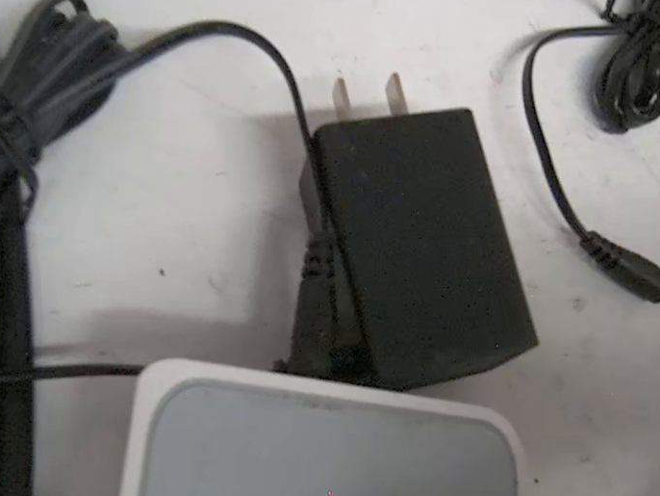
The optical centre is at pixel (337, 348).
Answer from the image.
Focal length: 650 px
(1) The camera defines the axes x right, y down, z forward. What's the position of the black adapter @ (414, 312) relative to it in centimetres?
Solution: (1.4, -0.5, 12.1)
